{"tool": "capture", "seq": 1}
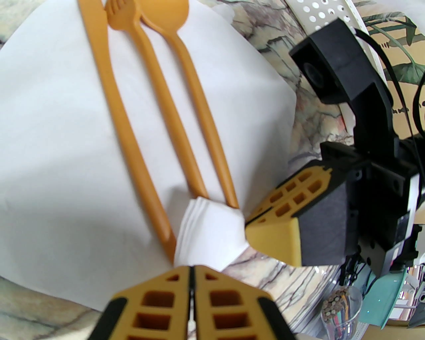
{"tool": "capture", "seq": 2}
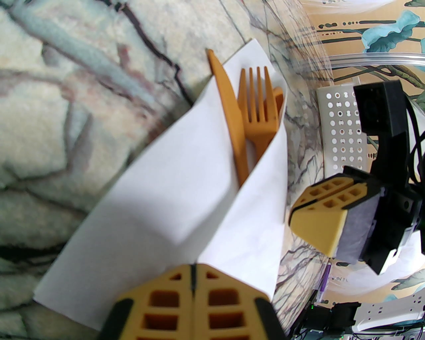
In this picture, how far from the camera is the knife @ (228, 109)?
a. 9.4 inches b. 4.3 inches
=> b
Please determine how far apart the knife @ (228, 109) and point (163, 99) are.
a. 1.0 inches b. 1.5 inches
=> b
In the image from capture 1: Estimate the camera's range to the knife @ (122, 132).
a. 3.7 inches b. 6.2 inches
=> a
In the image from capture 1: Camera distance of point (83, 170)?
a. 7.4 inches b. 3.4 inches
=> b
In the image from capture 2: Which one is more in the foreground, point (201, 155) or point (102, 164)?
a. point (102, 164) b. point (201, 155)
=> a
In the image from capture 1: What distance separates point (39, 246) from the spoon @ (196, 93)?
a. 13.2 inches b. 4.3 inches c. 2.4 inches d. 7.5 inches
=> b
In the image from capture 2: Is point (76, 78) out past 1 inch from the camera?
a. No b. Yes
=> b
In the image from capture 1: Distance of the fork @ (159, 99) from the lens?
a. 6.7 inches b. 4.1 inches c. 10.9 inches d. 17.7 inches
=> b
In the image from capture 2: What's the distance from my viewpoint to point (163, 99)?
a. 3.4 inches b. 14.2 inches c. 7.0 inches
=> a
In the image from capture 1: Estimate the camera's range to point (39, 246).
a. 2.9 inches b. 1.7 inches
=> a
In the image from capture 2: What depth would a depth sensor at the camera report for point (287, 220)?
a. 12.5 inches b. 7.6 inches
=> b
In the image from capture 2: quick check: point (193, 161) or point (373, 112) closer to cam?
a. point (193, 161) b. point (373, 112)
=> a
